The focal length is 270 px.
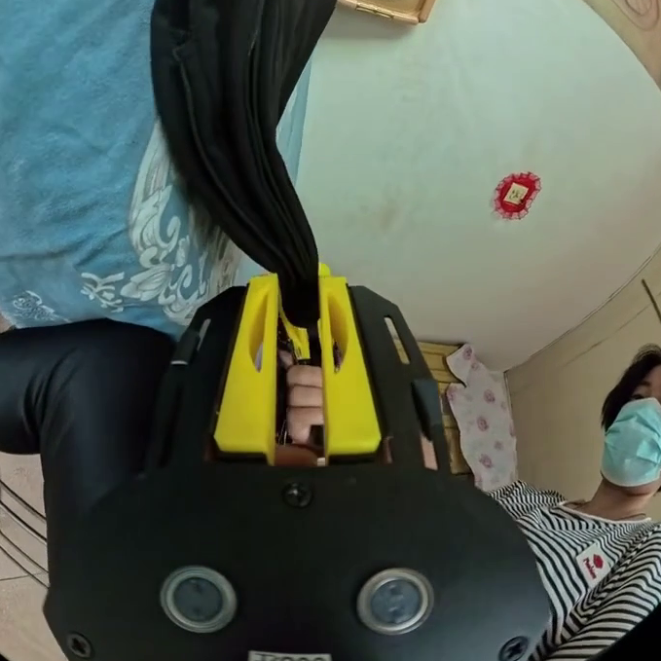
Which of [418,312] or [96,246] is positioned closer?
[96,246]

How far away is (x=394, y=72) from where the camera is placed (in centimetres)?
69.0

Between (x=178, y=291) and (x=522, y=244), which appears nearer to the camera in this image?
(x=178, y=291)

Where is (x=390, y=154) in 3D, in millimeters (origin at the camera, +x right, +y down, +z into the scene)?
(276, -732, 990)

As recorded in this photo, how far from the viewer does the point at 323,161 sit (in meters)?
1.02

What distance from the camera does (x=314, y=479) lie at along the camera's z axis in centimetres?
5.5

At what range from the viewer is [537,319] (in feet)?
6.65

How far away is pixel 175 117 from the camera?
9.3cm

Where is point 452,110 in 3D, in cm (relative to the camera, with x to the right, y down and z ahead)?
(51.7, -83.9, 80.0)

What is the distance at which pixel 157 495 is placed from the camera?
47 millimetres

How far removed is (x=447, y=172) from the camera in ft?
3.45

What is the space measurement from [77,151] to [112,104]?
0.03 meters

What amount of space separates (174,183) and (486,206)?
148.8 centimetres

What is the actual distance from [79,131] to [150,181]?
0.05 metres

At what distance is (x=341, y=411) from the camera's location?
0.244 ft

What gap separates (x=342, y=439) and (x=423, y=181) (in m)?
1.32

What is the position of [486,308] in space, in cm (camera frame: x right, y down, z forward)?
(118.7, -13.5, 190.7)

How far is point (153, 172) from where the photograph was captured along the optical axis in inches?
4.34

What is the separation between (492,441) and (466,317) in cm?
100.3

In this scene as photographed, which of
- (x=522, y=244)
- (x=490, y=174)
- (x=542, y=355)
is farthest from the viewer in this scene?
(x=542, y=355)

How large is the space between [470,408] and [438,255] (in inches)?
50.36

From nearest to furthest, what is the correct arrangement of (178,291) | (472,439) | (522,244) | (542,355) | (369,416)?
(369,416) → (178,291) → (522,244) → (472,439) → (542,355)

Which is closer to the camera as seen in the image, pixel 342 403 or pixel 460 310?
pixel 342 403
